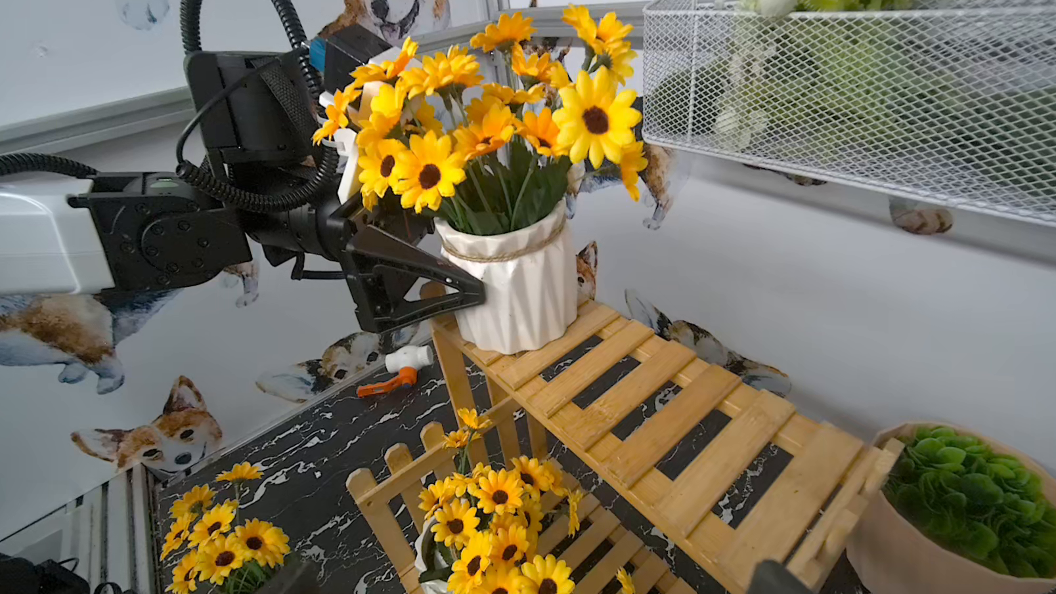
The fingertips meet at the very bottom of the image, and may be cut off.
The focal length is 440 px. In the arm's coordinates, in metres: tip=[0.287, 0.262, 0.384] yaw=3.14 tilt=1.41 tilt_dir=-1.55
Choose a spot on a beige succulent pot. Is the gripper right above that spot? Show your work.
Beige succulent pot: pixel (944, 592)
Where the gripper would land: below the image
Offset right in the image ≈ 0.291 m
Offset up in the image ≈ 0.126 m
Image right, in the arm's axes = (cos(yaw), sin(yaw)) = (cos(3.14), sin(3.14)) = (-1.000, 0.002)
Image up, in the arm's axes = (-sin(yaw), cos(yaw)) = (-0.002, -1.000)
Move = offset right * image right + offset up * image up = 0.291 * (-1.000, 0.002) + 0.126 * (-0.002, -1.000) = (-0.291, -0.125) m
Target = tip + move = (0.287, 0.262) + (-0.291, -0.125) = (-0.004, 0.137) m
Length of the move = sqrt((-0.291)^2 + (-0.125)^2) = 0.317 m
Lined up (within 0.02 m)? 0.317 >= 0.02, so no
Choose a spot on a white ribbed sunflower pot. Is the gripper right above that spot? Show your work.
White ribbed sunflower pot: pixel (523, 260)
Where the gripper would land: below the image
Offset right in the image ≈ -0.011 m
Offset up in the image ≈ 0.187 m
Image right, in the arm's axes = (cos(yaw), sin(yaw)) = (cos(3.14), sin(3.14)) = (-1.000, 0.002)
Image up, in the arm's axes = (-sin(yaw), cos(yaw)) = (-0.002, -1.000)
Move = offset right * image right + offset up * image up = -0.011 * (-1.000, 0.002) + 0.187 * (-0.002, -1.000) = (0.011, -0.187) m
Target = tip + move = (0.287, 0.262) + (0.011, -0.187) = (0.298, 0.075) m
Length of the move = sqrt(0.011^2 + (-0.187)^2) = 0.187 m
Lined up (within 0.02 m)? 0.187 >= 0.02, so no
